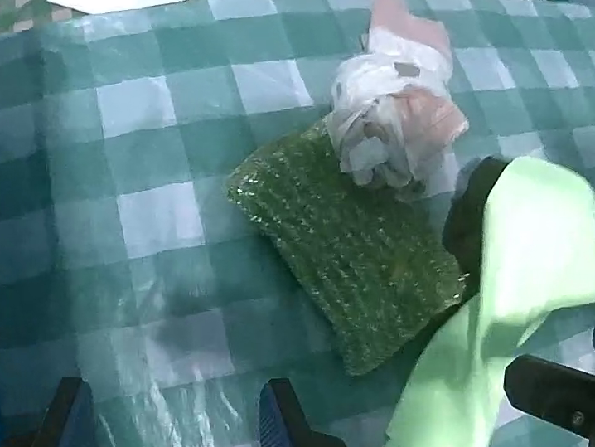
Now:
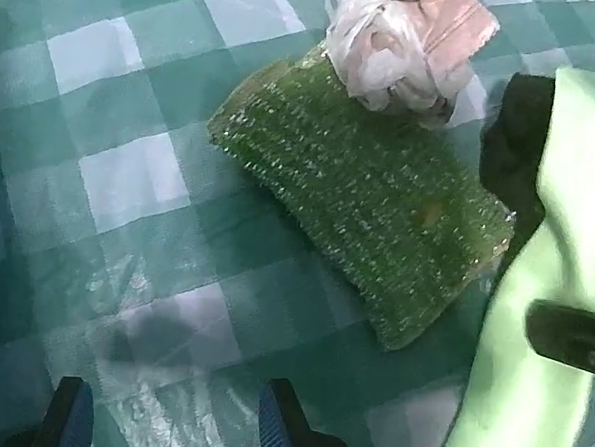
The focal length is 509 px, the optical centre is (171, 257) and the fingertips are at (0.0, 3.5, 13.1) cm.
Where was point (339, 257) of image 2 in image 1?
[319, 298]
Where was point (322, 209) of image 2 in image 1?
[309, 259]
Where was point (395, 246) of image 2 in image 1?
[365, 293]
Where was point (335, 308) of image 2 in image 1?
[311, 338]
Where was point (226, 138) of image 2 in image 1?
[239, 194]
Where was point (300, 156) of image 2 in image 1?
[296, 214]
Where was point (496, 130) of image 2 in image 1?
[461, 202]
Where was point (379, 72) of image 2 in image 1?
[367, 155]
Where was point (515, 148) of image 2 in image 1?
[468, 221]
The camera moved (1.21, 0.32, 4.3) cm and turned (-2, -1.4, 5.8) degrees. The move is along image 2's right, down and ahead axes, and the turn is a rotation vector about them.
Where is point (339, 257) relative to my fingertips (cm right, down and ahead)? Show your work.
In image 1: (319, 298)
Lens distortion: small
With the camera's turn undone = (319, 298) rotated by (2, 1.4, -5.8) degrees = (335, 265)
Disparity in y = 265 − 257 = 8 px, too small to triangulate
Estimated depth ≈ 16.4 cm
Right of the camera ≈ 5.6 cm
Down from the camera ≈ 0.0 cm
From the fingertips = (right, down, depth) − fingertips = (5.6, 0.0, 16.4) − (0.0, 3.5, 13.1) = (5.6, -3.5, 3.3) cm
Between the fingers? no
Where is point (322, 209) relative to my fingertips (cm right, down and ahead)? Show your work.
In image 1: (309, 259)
Lens distortion: small
With the camera's turn undone = (309, 259) rotated by (2, 1.4, -5.8) degrees = (321, 227)
Disparity in y = 227 − 209 = 18 px
Pixels from centre = 227 − 257 = -30 px
Depth = (focal length × move down − pixels from centre × move ahead) / disparity = (509 × 0.32 − (-30) × 4.3) / 18 = (162.88 − (-129)) / 18 = 291.88 / 18 = 16.2 cm
Right of the camera ≈ 5.0 cm
Down from the camera ≈ -1.6 cm
From the fingertips = (right, down, depth) − fingertips = (5.0, -1.6, 16.2) − (0.0, 3.5, 13.1) = (5.0, -5.1, 3.1) cm
Between the fingers? no
